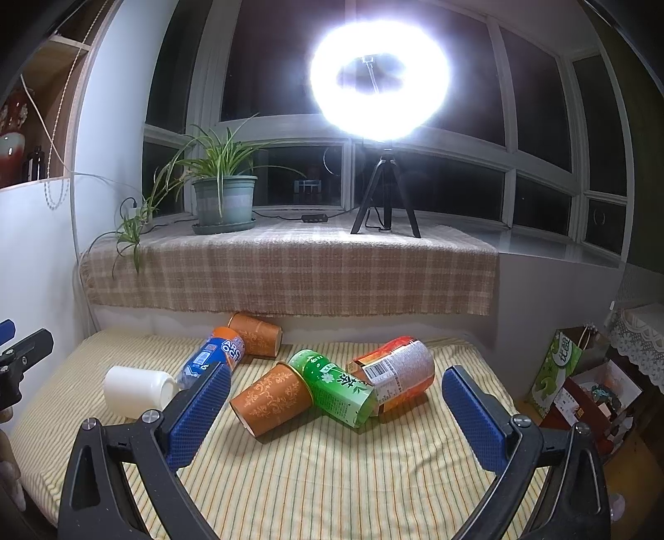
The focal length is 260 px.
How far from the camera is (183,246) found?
1.319 ft

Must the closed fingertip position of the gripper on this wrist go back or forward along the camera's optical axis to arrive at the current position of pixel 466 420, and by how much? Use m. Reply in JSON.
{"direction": "back", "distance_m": 0.051}

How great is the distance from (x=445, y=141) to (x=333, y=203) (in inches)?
25.96

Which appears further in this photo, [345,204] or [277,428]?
[345,204]

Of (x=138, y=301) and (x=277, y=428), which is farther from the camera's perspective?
(x=138, y=301)

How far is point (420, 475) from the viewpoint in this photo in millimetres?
215

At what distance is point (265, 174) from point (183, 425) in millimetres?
1273

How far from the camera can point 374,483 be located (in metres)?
0.211

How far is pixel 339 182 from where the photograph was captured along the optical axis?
1.167 m

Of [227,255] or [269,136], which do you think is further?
[269,136]

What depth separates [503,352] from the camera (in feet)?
1.711

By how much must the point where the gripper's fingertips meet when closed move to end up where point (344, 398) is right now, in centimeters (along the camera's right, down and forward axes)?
(1.1, 9.4, 14.7)

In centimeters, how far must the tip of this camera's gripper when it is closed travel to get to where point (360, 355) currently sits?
32.9

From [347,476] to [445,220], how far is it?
119.3cm

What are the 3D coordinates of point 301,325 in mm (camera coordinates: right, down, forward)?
(-59, 71, 464)

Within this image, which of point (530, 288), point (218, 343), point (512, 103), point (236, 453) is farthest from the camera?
point (512, 103)

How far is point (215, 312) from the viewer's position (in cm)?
44.7

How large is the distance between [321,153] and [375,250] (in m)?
0.909

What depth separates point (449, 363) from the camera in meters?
0.406

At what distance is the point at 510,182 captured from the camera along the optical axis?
3.739 ft

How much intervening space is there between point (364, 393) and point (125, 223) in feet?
1.641

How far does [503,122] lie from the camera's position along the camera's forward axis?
992 millimetres

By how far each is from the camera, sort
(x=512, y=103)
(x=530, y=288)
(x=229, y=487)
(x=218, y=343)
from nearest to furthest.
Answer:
1. (x=229, y=487)
2. (x=218, y=343)
3. (x=530, y=288)
4. (x=512, y=103)

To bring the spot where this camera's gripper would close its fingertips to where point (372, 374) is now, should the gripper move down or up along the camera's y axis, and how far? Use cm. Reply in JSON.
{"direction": "down", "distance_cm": 6.8}

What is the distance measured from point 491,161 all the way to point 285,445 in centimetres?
150.2

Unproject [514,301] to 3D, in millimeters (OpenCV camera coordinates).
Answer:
(408, 34, 474)

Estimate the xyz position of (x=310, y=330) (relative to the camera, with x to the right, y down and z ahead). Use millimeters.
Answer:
(-44, 82, 468)
